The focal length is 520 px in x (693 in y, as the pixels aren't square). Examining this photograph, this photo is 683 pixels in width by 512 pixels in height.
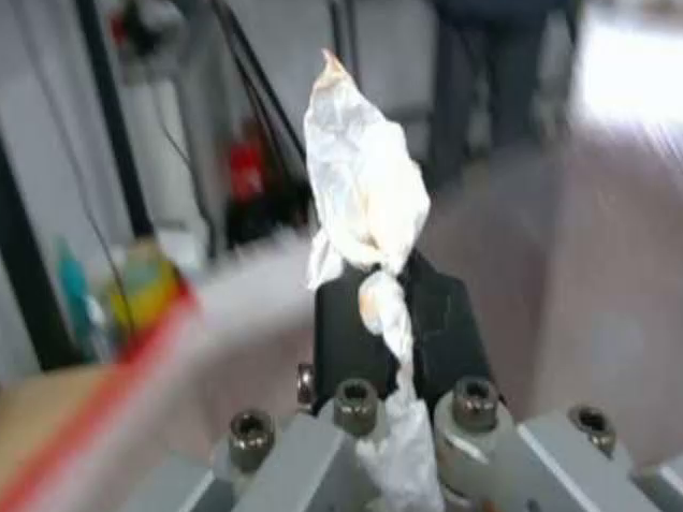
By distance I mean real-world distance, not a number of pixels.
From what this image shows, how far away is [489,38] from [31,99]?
48.59 inches

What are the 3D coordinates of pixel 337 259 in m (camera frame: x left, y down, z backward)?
(0.001, 0.001, -0.128)

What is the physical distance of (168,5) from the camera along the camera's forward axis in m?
1.873

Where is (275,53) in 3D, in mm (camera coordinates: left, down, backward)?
(348, -800, -2755)

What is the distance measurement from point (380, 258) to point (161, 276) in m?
0.911

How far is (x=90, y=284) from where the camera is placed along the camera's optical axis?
96.5cm

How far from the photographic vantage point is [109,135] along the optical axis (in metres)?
1.205

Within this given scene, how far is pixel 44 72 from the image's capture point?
94.9 cm

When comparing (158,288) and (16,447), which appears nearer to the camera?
(16,447)

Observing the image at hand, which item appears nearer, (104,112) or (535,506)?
(535,506)

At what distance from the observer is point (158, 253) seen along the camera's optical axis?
1.013 m

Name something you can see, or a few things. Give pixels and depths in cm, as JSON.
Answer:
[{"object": "crumpled white tissue", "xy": [366, 184], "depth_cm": 12.9}]

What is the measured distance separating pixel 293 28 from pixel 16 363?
2132 millimetres

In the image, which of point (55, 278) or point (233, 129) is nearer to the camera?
point (55, 278)

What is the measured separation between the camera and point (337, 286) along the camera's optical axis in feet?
0.398

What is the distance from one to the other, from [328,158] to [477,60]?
63.33 inches

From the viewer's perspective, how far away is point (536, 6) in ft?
4.960

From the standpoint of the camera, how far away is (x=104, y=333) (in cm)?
95.7
